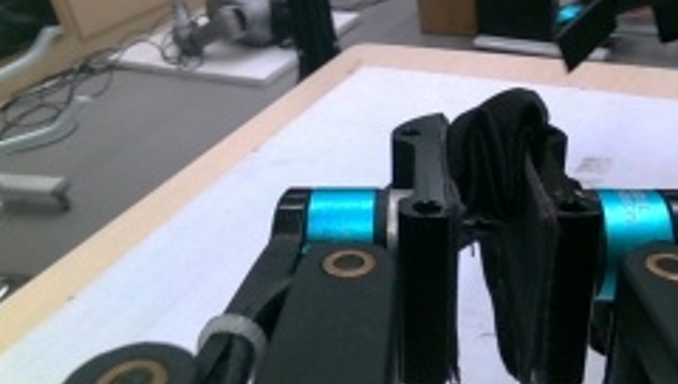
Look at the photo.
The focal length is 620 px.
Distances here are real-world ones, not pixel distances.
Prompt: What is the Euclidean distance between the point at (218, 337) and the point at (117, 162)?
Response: ~204.5 cm

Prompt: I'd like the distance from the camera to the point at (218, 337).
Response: ~6.9 cm

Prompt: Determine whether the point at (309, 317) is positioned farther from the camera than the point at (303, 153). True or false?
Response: false

